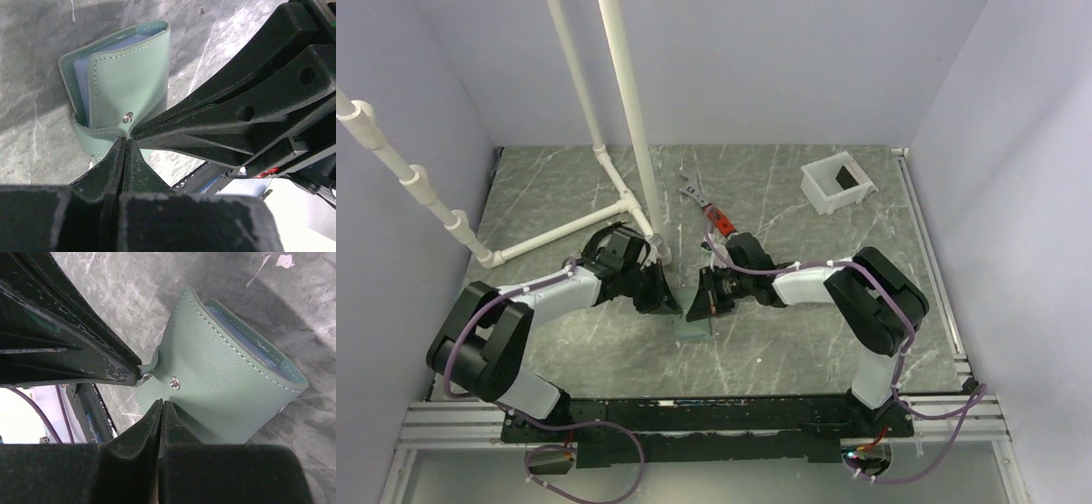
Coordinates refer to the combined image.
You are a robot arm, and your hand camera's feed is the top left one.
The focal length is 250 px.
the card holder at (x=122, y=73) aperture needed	6.9 centimetres.
